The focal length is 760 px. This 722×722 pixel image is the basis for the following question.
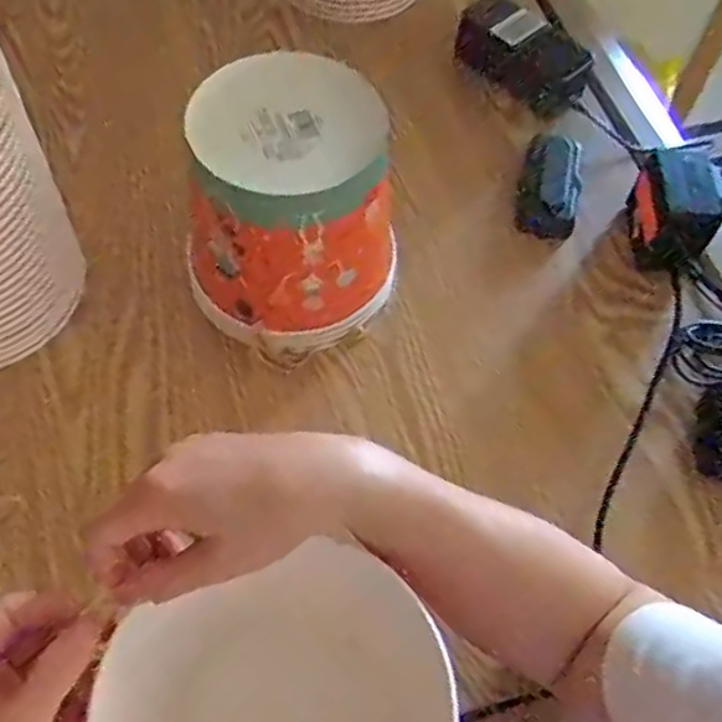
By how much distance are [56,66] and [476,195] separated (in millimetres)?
418

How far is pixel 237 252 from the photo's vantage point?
0.51 meters

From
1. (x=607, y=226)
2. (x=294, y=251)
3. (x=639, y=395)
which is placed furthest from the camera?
(x=607, y=226)

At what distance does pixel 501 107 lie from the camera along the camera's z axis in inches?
28.86

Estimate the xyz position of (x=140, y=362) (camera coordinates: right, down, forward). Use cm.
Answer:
(-16.7, 0.1, 57.9)

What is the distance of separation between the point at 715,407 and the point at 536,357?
0.14 metres

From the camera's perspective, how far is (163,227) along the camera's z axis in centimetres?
64.3

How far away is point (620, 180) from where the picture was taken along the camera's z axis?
66.8cm

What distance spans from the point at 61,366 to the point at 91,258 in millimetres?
102

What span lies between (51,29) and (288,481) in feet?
2.06

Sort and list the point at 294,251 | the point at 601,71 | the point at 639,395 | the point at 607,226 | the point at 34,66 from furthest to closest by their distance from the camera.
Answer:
the point at 601,71
the point at 34,66
the point at 607,226
the point at 639,395
the point at 294,251

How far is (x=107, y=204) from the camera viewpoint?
653 millimetres

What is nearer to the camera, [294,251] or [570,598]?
[570,598]

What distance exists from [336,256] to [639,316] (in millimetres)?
265

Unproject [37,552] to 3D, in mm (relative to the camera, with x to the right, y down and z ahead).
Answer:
(-209, 124, 493)

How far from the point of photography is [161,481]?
33.0 centimetres

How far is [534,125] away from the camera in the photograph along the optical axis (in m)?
0.72

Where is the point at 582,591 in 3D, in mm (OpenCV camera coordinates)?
(120, 124, 412)

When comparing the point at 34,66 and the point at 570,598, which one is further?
the point at 34,66

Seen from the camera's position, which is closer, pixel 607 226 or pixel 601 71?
pixel 607 226

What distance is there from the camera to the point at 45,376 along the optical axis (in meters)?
0.56

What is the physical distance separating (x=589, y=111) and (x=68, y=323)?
0.51 metres

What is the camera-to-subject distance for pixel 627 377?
0.60 meters
